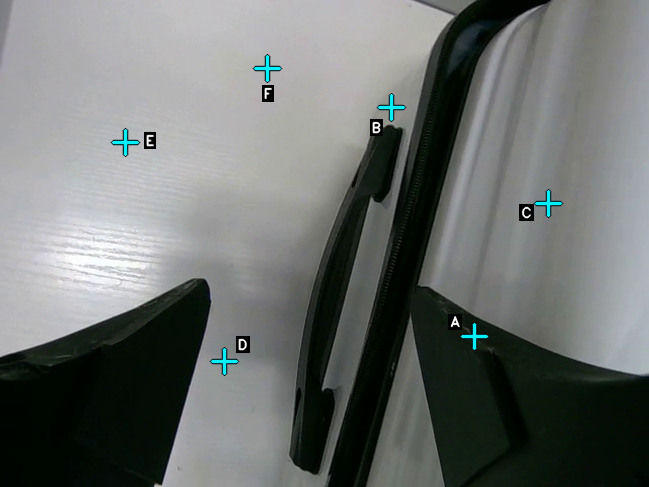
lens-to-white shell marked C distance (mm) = 118
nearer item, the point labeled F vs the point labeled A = point labeled A
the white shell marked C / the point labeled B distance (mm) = 237
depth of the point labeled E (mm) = 274
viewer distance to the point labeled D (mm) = 289
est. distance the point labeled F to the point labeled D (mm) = 224
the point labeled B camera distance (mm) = 330
